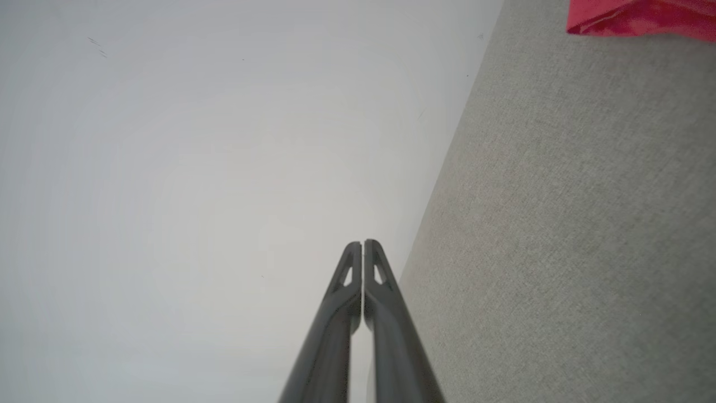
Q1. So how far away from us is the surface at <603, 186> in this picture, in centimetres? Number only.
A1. 15.5

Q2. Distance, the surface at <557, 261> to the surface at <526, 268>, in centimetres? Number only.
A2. 2.7

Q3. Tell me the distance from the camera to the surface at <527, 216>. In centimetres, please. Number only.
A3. 21.0

